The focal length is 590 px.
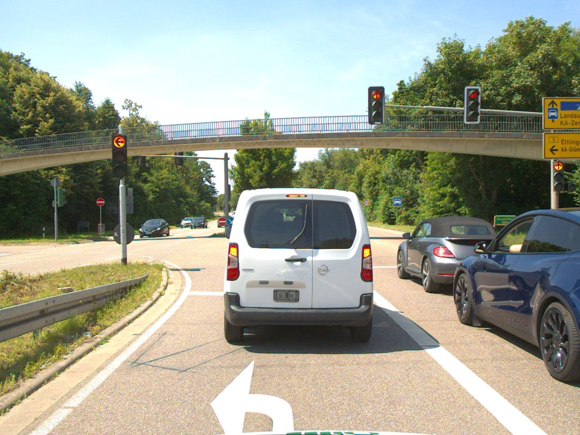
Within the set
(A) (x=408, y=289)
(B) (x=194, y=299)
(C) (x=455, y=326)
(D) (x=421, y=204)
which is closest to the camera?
(C) (x=455, y=326)

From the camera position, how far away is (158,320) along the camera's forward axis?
27.2 ft

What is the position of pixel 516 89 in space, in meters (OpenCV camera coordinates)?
(14.81, -7.95, 37.88)

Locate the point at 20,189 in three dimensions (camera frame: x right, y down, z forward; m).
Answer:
(-23.44, -2.32, 51.31)

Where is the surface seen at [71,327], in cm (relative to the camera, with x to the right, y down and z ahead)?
(-267, 128, 720)

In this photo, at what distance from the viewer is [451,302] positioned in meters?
10.2

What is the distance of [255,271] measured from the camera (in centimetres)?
660

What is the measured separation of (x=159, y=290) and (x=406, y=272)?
6.11m

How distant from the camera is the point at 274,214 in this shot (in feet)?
27.3

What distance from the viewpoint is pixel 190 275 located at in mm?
14493

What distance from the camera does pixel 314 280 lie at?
657 cm

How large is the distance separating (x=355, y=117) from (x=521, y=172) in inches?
771

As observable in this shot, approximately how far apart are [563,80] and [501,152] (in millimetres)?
7800

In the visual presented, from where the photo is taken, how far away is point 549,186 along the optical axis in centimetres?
5184

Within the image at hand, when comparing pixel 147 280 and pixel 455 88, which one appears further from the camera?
pixel 455 88

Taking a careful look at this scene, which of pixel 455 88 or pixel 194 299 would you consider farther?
pixel 455 88

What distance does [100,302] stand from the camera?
8.45 metres

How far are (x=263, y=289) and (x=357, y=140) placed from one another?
102ft

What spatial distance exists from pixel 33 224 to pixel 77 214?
19941mm

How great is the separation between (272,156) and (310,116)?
1162 cm

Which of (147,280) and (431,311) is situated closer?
(431,311)

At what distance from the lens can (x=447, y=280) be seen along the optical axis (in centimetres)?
1116

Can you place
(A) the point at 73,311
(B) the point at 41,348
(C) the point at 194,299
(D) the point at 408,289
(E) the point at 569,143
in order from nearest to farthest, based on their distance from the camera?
(B) the point at 41,348, (A) the point at 73,311, (C) the point at 194,299, (D) the point at 408,289, (E) the point at 569,143
